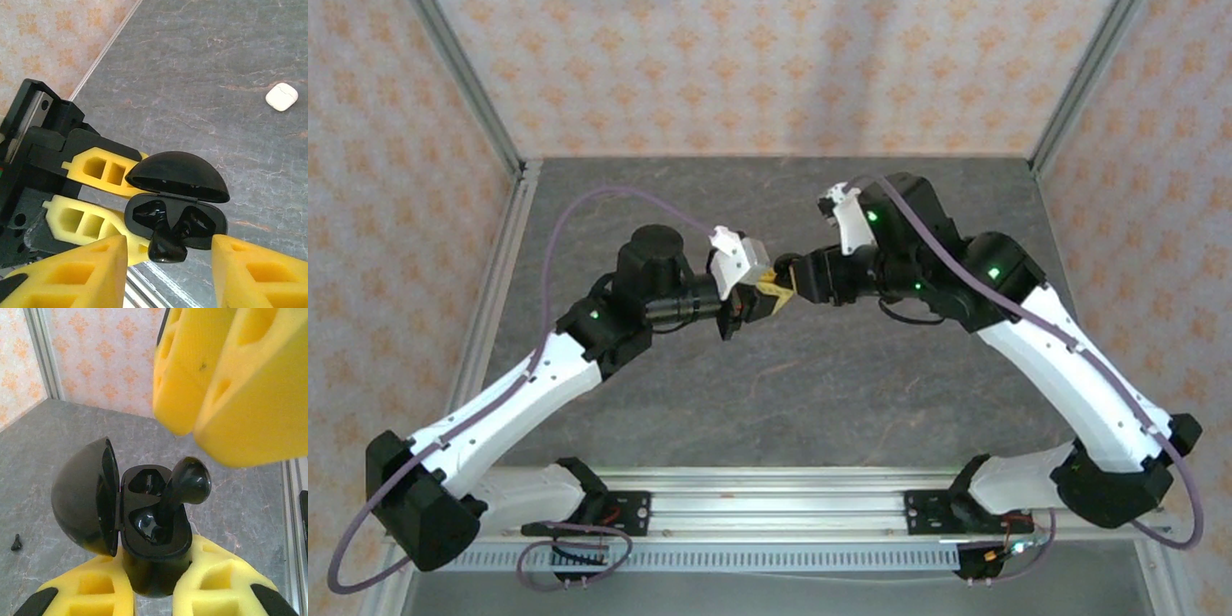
<question>Distance from the surface at (205, 172) to the grey table at pixel (307, 191)?
a: 130 centimetres b: 67 centimetres c: 251 centimetres d: 35 centimetres</question>
<answer>d</answer>
<question>So how far away from us is the surface at (276, 79) in this picture?
a: 45 centimetres b: 24 centimetres</question>
<answer>a</answer>
<question>Range to the grey table at pixel (307, 191)?
a: 105 centimetres b: 53 centimetres c: 37 centimetres d: 75 centimetres</question>
<answer>c</answer>
<question>Please tell me the depth of the surface at (188, 93) as seen from the camera.
a: 102 centimetres b: 53 centimetres</question>
<answer>b</answer>
<question>From where this photo was taken, how far away is the surface at (205, 172)?
a: 11 centimetres b: 5 centimetres</question>
<answer>a</answer>
<question>If I drew a straight line from the surface at (58, 270) to the surface at (253, 166), how long would it be?
a: 77 centimetres b: 40 centimetres c: 21 centimetres d: 146 centimetres</question>
<answer>b</answer>
<question>What's the length of the vector from the surface at (93, 260) to the surface at (219, 281)?
a: 2 centimetres b: 7 centimetres c: 4 centimetres</question>
<answer>c</answer>
